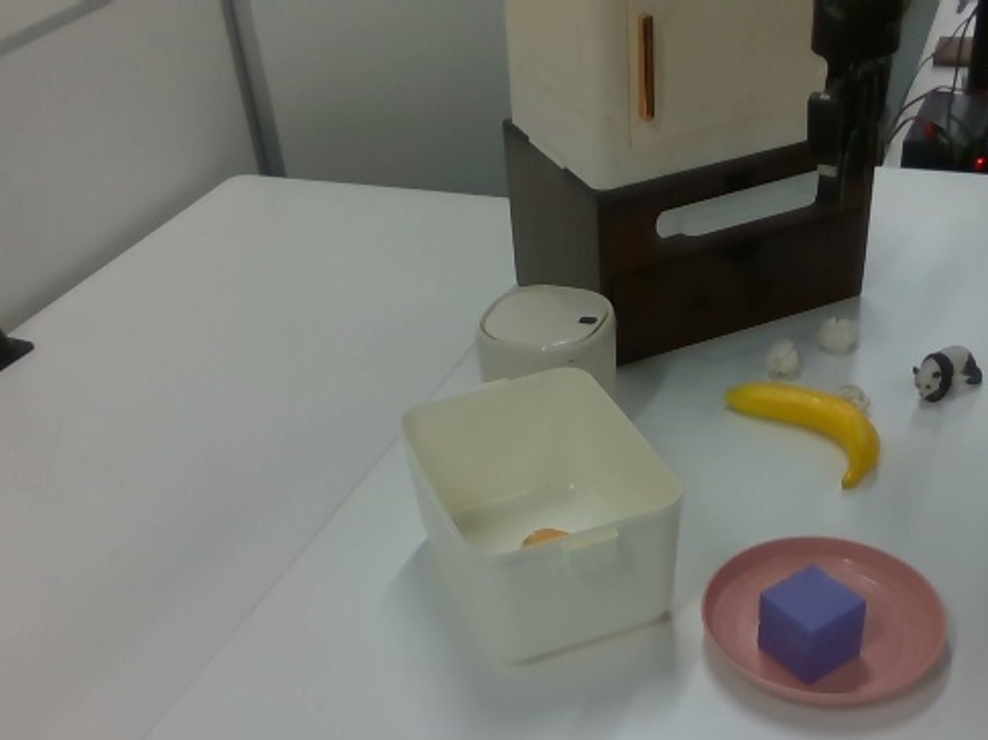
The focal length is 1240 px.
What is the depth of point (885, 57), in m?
1.042
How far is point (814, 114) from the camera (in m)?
1.049
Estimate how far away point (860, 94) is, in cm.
106.6
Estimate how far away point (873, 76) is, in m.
1.082
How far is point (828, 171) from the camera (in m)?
1.095
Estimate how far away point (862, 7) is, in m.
1.018
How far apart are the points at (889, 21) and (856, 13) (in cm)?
3.1
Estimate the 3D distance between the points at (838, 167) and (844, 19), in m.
0.125
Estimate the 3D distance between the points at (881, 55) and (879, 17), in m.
0.032
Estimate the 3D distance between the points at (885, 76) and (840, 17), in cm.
11.5
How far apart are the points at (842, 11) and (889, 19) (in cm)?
3.9
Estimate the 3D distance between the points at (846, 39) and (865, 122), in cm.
11.9
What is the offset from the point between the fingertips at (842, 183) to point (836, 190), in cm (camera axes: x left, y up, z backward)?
1.4, -1.4, 3.5
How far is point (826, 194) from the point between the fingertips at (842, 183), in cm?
4.5
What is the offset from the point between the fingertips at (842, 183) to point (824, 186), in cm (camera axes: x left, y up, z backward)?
2.5, -1.1, 3.7
